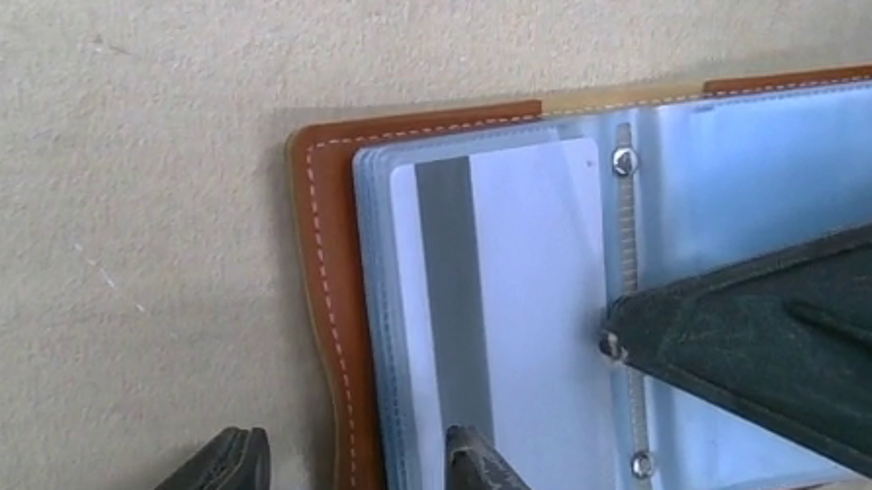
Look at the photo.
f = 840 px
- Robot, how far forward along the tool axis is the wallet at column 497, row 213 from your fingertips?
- approximately 4.5 cm
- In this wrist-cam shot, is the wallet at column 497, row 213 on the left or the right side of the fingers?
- right
